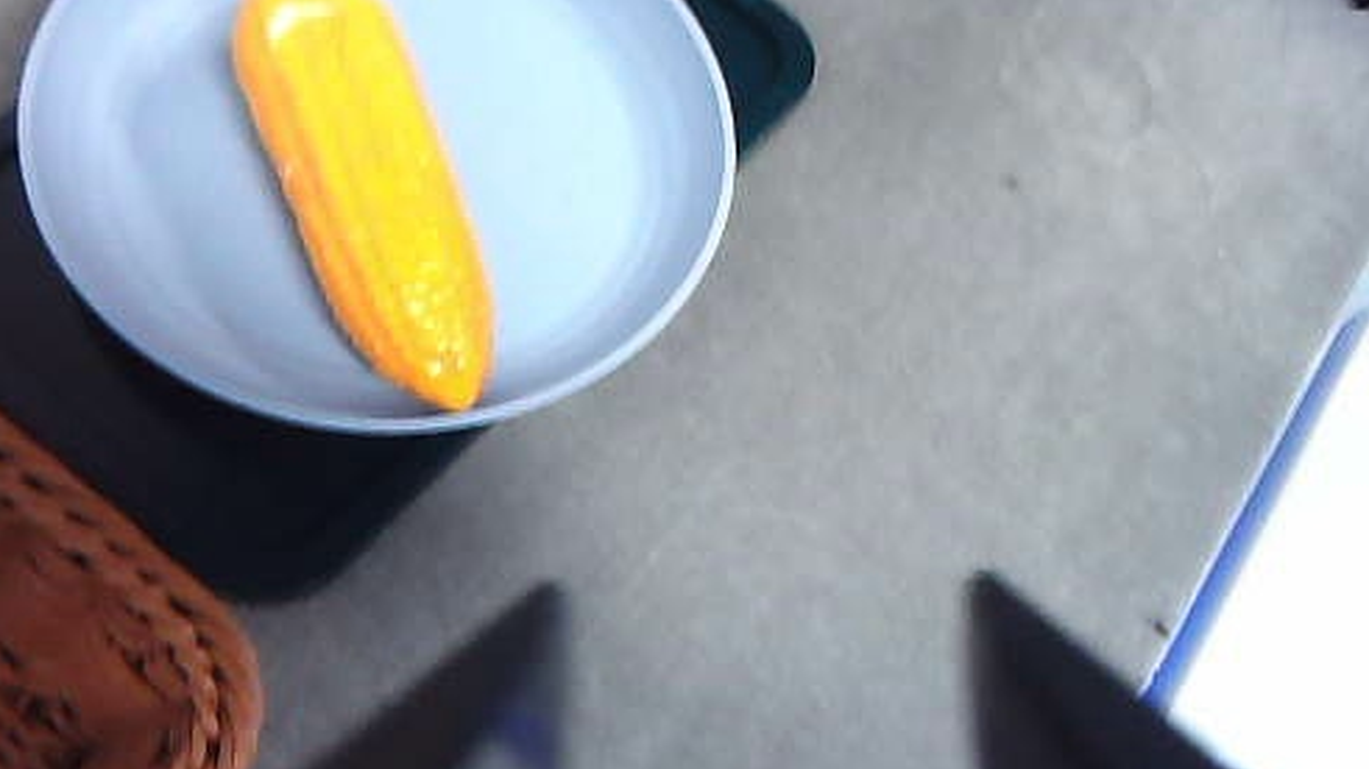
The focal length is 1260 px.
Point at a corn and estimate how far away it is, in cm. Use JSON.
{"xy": [363, 224], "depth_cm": 35.2}
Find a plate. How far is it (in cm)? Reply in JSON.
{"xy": [140, 235], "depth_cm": 36.1}
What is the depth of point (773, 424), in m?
0.404
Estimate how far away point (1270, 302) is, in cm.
47.9
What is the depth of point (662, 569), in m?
0.375
